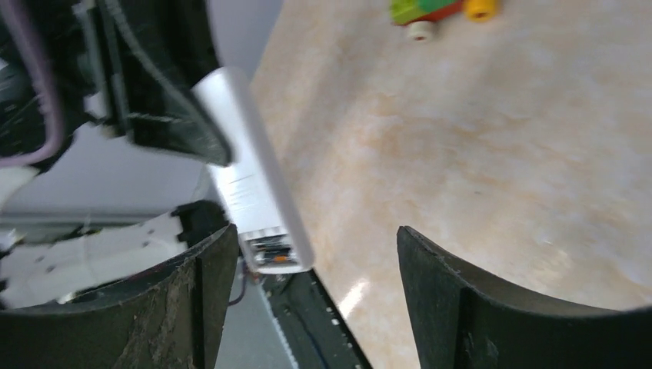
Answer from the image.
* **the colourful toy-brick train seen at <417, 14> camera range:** 0.332 m
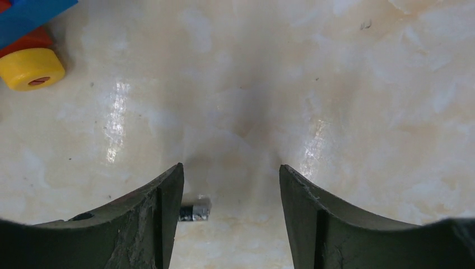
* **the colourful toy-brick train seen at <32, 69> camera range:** 0.121 m
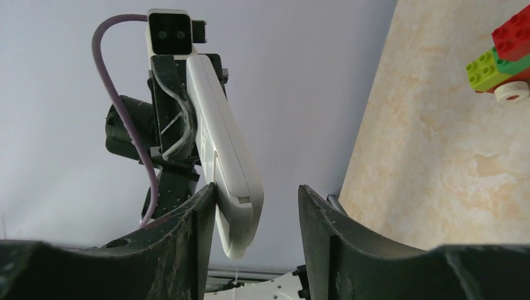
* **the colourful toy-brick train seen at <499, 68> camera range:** 0.275 m
